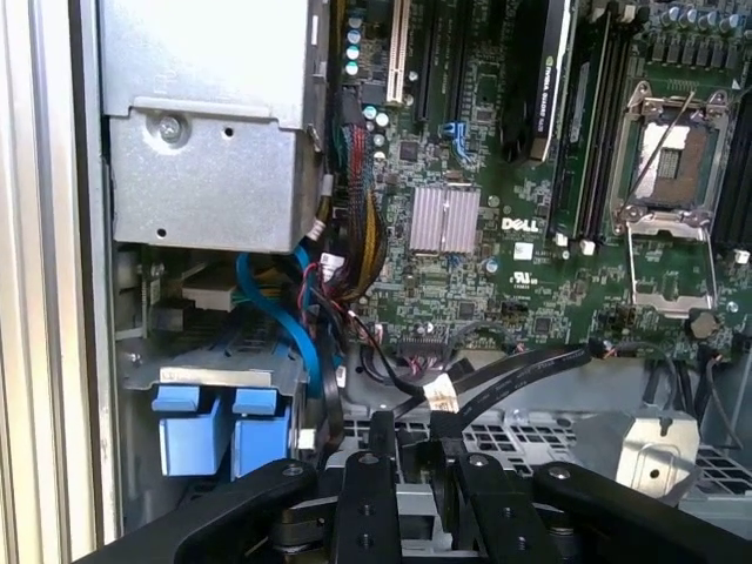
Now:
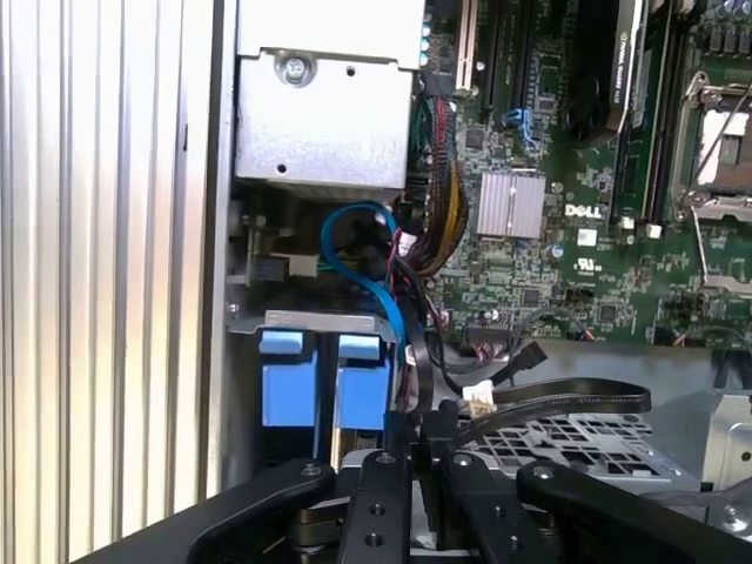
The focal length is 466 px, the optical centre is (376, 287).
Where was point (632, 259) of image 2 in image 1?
[568, 272]
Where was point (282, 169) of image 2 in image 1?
[162, 233]
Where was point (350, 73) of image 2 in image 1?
[229, 133]
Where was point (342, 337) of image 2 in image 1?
[239, 392]
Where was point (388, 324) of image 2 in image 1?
[300, 361]
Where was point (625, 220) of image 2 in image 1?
[559, 237]
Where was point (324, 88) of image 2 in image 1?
[203, 149]
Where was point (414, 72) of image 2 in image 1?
[296, 131]
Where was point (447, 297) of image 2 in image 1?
[381, 311]
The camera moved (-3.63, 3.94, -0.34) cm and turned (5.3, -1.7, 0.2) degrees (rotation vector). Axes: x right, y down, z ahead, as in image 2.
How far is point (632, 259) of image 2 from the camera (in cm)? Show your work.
Same point in image 1: (568, 272)
Lens distortion: small
Corrected for the turn = (568, 272) rotated by (-5.3, 1.7, -0.2) degrees = (585, 315)
Parallax in y = 315 - 259 = 56 px
Pixels from centre = 315 - 287 = 28 px
Depth = (focal length × move down - pixels from centre × move ahead) / parallax = (466 × 3.94 - 28 × (-0.34)) / 56 = (1836.04 - (-9.52)) / 56 = 1845.56 / 56 = 33.0 cm
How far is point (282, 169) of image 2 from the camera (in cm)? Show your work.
Same point in image 1: (162, 233)
Lens distortion: small
Corrected for the turn = (162, 233) rotated by (-5.3, 1.7, -0.2) degrees = (180, 277)
Parallax in y = 277 - 169 = 108 px
Pixels from centre = 277 - 287 = -10 px
Depth = (focal length × move down - pixels from centre × move ahead) / parallax = (466 × 3.94 - (-10) × (-0.34)) / 108 = (1836.04 - 3.4) / 108 = 1832.64 / 108 = 17.0 cm
